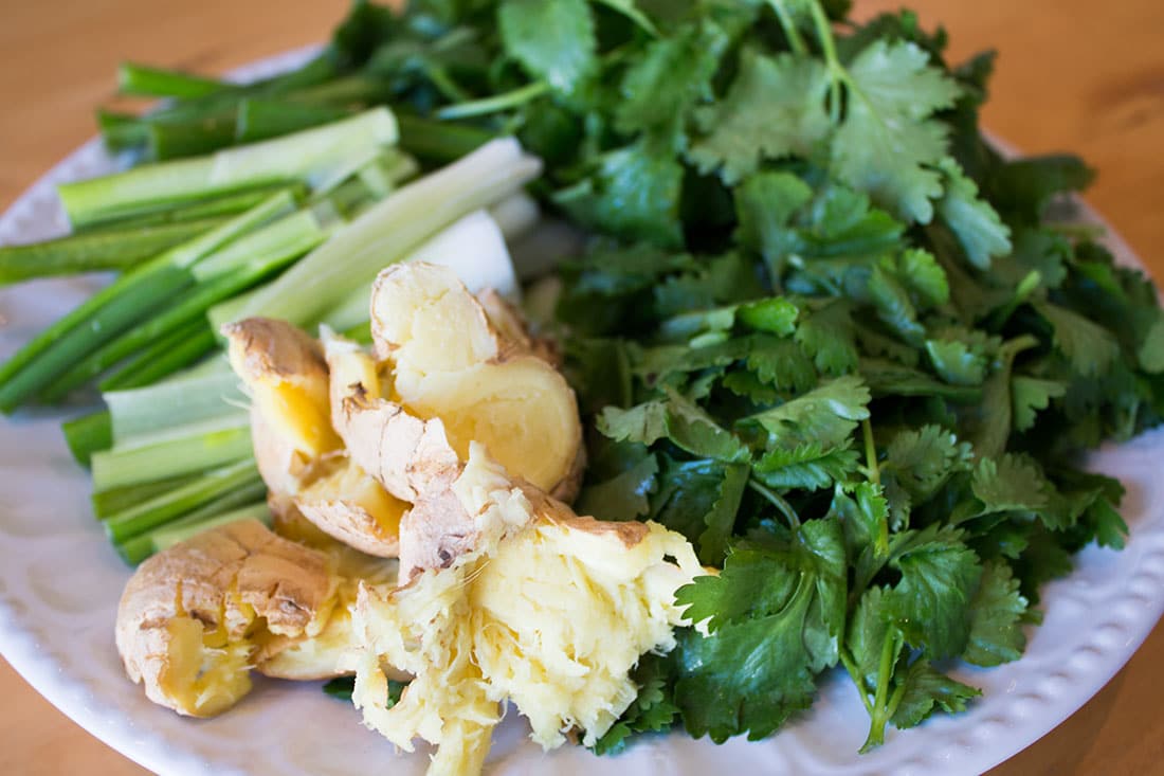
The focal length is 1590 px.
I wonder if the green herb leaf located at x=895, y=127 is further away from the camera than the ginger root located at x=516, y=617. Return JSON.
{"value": true}

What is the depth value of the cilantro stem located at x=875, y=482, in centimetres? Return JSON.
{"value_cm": 28.5}

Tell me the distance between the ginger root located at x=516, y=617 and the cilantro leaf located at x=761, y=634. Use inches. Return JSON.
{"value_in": 1.7}

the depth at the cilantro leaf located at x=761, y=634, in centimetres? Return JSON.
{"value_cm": 27.6}

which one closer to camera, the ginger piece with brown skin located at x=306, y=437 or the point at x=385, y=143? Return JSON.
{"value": "ginger piece with brown skin located at x=306, y=437"}

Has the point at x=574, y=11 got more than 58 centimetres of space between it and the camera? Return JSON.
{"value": false}

